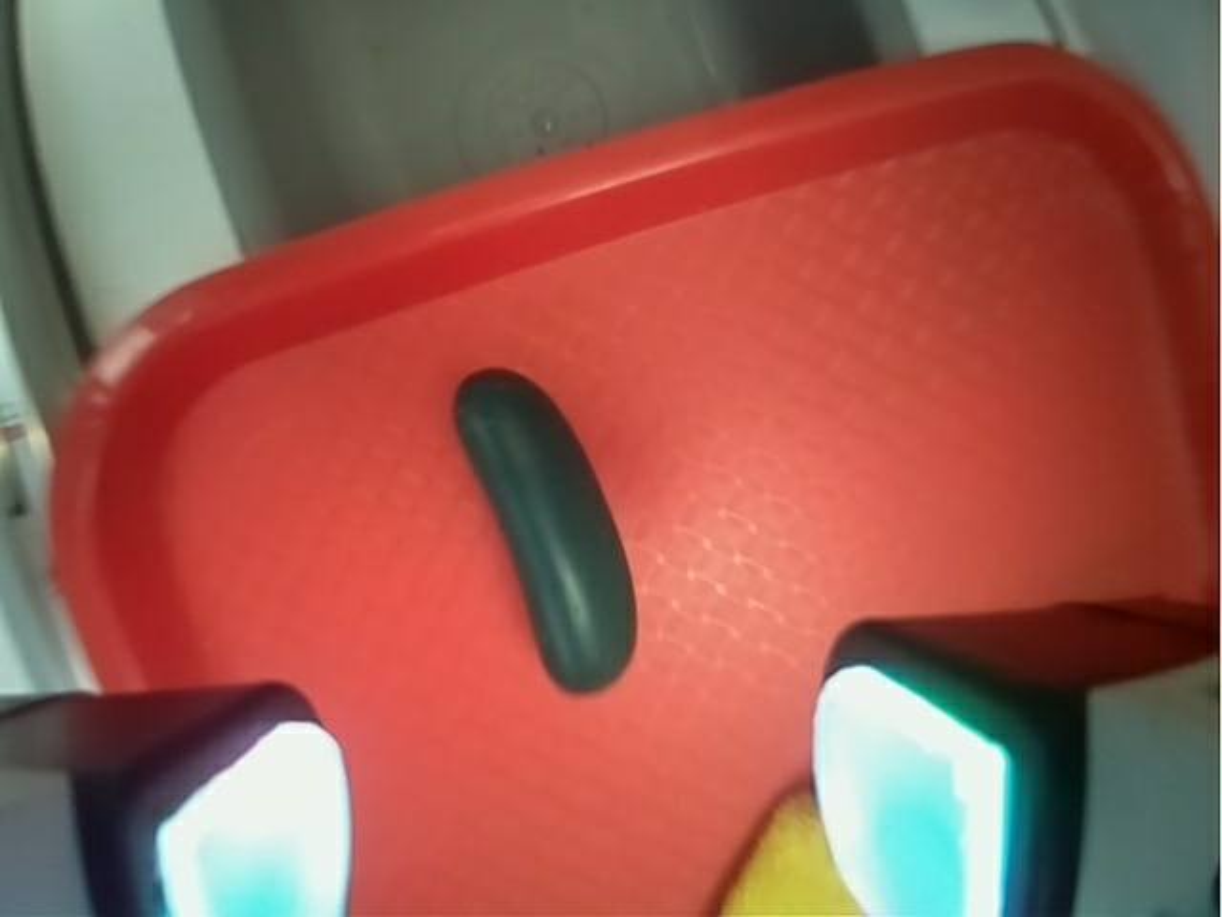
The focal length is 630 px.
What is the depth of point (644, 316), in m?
0.16
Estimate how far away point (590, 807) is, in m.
0.17
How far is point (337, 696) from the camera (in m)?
0.17
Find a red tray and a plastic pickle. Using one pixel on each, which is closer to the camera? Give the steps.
Red tray: at (917, 344), depth ≈ 16.8 cm
Plastic pickle: at (545, 526), depth ≈ 14.3 cm
Compare the depths: 14.3 < 16.8
Answer: plastic pickle
